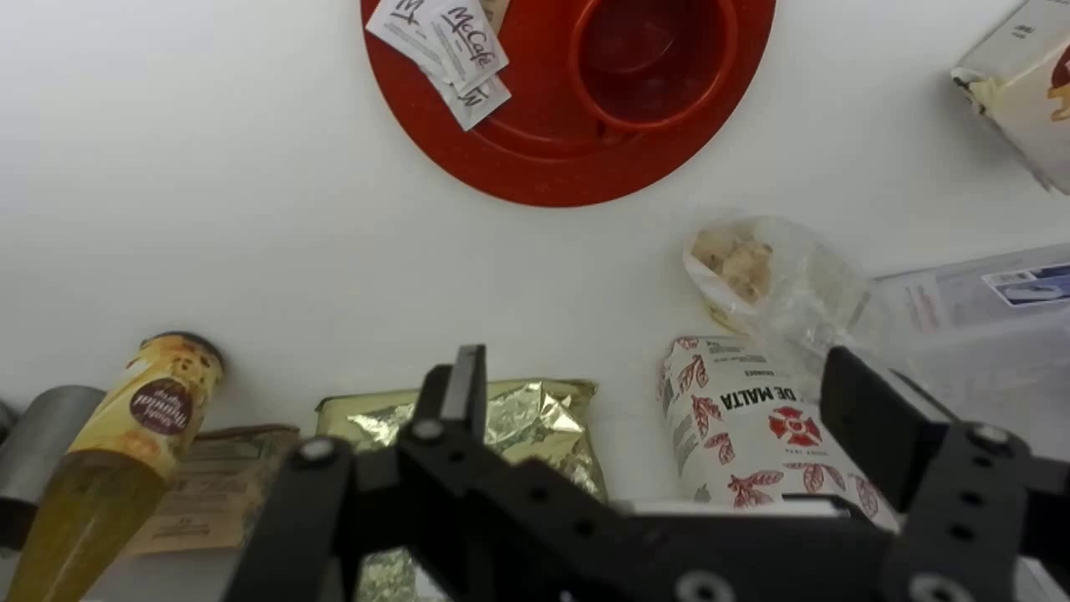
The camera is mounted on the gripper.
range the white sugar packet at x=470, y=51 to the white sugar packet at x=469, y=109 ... 39mm
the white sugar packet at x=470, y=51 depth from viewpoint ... 409mm
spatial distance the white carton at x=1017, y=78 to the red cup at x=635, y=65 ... 234mm
